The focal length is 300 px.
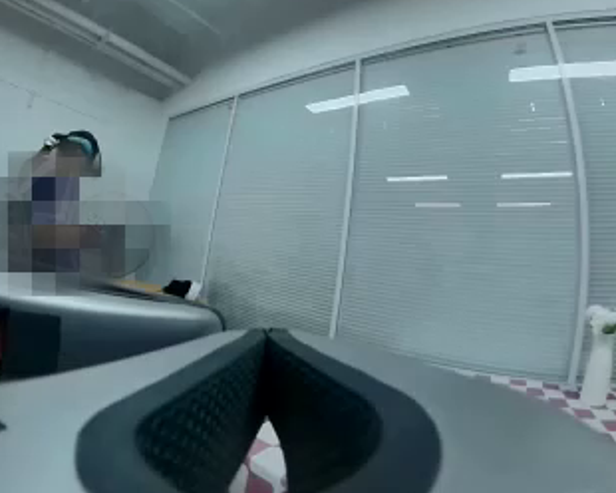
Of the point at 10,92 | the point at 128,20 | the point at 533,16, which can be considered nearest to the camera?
the point at 533,16

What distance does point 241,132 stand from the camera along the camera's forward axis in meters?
2.120

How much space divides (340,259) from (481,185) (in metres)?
0.763

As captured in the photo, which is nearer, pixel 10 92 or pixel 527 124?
pixel 527 124

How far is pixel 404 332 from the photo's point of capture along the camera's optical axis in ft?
4.509

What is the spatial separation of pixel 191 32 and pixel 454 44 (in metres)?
2.554

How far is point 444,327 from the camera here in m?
1.283

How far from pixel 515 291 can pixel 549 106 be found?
812 mm

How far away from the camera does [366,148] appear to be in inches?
61.04

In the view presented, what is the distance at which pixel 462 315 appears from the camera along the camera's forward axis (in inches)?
49.11

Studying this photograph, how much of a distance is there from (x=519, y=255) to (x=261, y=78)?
2.039 metres

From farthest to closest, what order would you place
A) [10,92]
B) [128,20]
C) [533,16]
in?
[128,20] → [10,92] → [533,16]

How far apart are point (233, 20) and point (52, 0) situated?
166.8 centimetres

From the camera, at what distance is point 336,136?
1.656m

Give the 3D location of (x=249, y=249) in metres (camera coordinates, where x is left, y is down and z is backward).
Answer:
(0.380, 0.025, -1.939)

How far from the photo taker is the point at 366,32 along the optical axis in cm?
157.4

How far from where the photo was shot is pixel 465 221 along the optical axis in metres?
1.263

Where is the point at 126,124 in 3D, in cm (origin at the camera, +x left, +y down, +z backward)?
(186.0, -120.1, -254.4)

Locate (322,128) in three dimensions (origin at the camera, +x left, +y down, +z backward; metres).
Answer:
(-0.100, -0.708, -1.711)

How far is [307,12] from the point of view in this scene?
1.837 m

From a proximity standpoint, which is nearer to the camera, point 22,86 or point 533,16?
point 533,16

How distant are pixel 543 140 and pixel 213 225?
6.770ft

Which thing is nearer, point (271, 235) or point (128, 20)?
point (271, 235)
